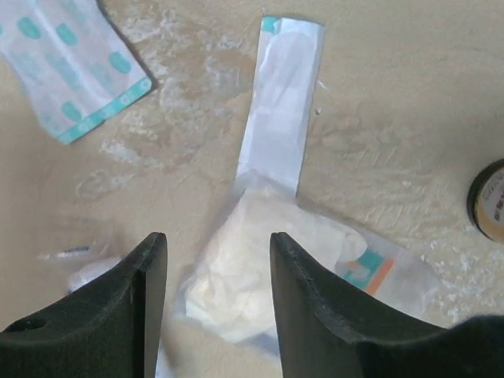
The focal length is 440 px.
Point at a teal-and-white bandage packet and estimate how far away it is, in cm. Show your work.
Location: (30, 10)
Opposite edges: (14, 69), (100, 8)
Size in the image = sqrt((100 - 14)^2 + (69 - 8)^2) = 105 px
True size: about 5.4 cm
Depth = focal length * true size / size in the image = 440 * 5.4 / 105 = 22.6 cm
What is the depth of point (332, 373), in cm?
6.6
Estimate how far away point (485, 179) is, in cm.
21.8
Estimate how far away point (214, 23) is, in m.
0.21
